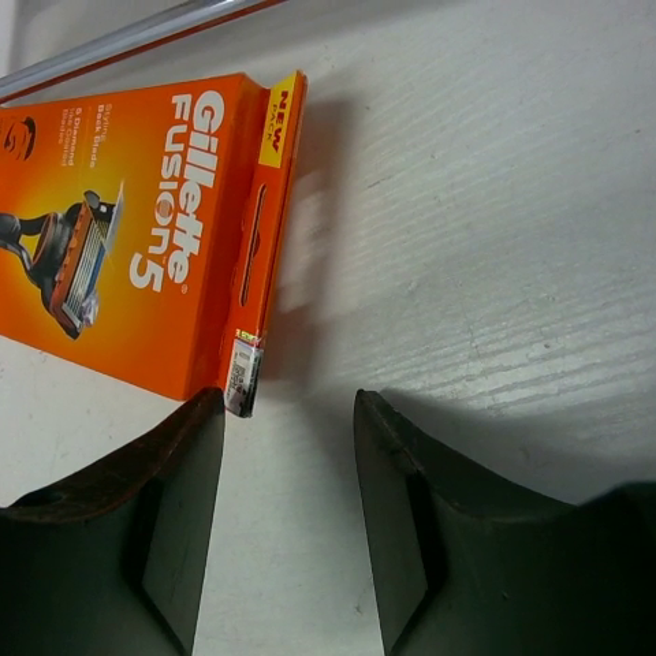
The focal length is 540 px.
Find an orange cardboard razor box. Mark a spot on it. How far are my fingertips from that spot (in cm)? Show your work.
Where the fingertips would meet: pixel (279, 394), depth ≈ 14.9 cm
Orange cardboard razor box: pixel (120, 222), depth ≈ 18.5 cm
Ahead = object depth - fingertip depth = 18.5 - 14.9 = 3.6 cm
Right of the fingertips ≈ -5.5 cm
Down from the fingertips ≈ -5.4 cm
Distance = √(ahead² + right² + down²) = √(3.6² + (-5.5)² + (-5.4)²) = 8.5 cm
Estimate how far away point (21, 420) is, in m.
0.26
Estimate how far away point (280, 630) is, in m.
0.16
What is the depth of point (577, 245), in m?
0.12
